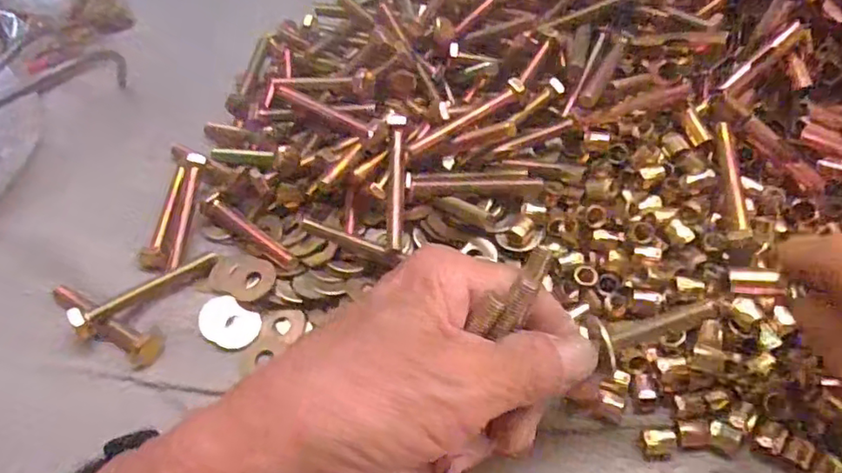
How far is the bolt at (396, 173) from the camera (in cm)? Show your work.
Endpoints: (395, 112), (395, 250)
Physical size ≈ 6.2 cm
Size in the image = 250 − 112 = 138 px
Focal length ≈ 600 px
Depth = focal length × physical size ÷ size in the image = 600 × 6.2 ÷ 138 = 27.0 cm
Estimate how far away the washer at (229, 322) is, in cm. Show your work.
Endpoints: (201, 307), (254, 340)
Physical size ≈ 2.7 cm
Size in the image = √((254 − 201)² + (340 − 307)²) = 62 px
Depth = focal length × physical size ÷ size in the image = 600 × 2.7 ÷ 62 = 26.1 cm
